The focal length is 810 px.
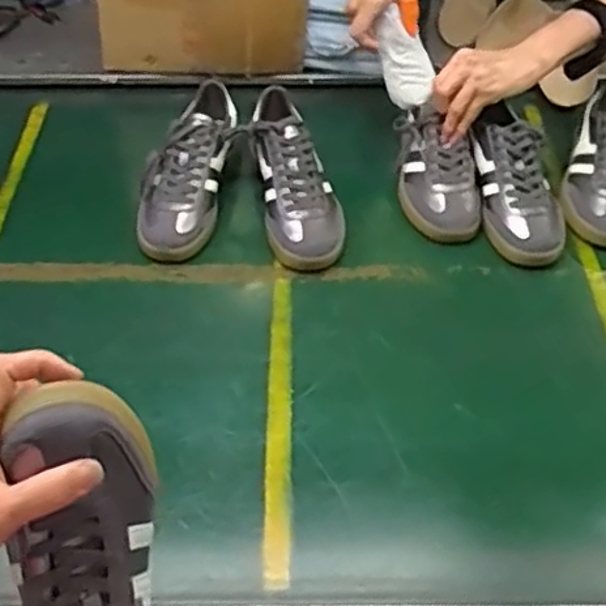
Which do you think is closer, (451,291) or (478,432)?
(478,432)

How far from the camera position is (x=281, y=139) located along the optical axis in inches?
36.76

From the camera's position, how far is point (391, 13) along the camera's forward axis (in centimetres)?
97.8

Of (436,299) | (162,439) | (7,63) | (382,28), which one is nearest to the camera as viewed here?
(162,439)

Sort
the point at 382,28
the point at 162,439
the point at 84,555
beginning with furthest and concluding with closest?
the point at 382,28
the point at 162,439
the point at 84,555

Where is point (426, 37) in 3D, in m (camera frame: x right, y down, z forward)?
(0.214, -0.460, 1.390)

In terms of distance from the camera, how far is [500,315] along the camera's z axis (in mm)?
874

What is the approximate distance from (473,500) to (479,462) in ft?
0.125

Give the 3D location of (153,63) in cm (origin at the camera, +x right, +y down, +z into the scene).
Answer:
(-20.6, -33.0, 110.1)

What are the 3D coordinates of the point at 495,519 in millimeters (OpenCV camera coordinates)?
(167, 187, 724)

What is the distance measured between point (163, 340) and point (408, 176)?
0.367 m

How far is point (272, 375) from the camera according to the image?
2.631 ft

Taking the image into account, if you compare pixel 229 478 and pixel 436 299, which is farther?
pixel 436 299

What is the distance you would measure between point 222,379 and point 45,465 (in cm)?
38.0

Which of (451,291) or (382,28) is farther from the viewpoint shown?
(382,28)

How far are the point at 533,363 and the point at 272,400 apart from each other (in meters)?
0.268

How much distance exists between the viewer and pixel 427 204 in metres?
0.951

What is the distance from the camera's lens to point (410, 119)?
1009mm

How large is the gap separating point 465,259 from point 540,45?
26.8cm

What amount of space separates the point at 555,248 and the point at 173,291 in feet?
1.396

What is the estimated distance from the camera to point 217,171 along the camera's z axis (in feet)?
3.095

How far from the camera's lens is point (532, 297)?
0.892 m

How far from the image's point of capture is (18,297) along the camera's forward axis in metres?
0.858
